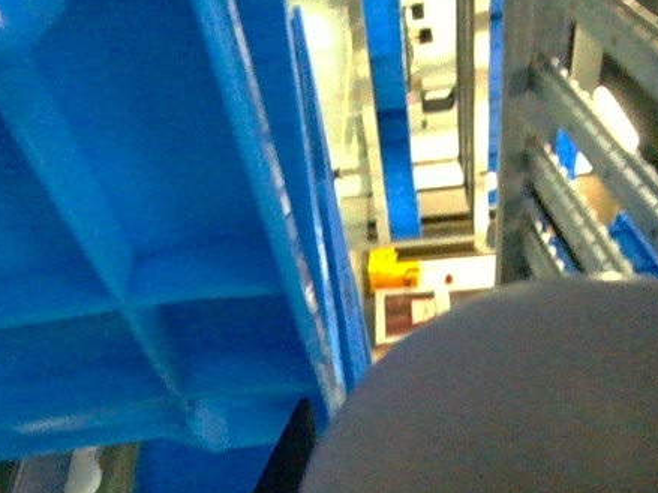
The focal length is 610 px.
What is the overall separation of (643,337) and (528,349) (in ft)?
0.037

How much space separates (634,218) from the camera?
0.656 m

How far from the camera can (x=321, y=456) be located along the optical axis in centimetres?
7.3

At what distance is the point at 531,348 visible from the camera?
0.066m

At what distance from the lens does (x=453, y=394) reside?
6.6 centimetres

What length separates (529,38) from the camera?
33.66 inches

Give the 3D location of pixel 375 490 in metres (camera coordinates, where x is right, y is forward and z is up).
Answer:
(0.005, 0.064, -0.026)

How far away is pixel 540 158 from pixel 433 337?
3.228 feet

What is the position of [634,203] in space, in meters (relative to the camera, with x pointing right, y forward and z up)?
(0.327, 0.661, 0.046)

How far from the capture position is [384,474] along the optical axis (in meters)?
0.064

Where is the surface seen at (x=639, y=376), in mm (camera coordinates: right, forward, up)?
(31, 61, -13)

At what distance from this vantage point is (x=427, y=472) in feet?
0.203

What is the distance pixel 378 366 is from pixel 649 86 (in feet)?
2.070

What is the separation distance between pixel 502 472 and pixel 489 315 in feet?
0.066

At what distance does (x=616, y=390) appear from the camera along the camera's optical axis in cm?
6.0

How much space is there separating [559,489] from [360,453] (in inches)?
0.84

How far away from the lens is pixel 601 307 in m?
0.067
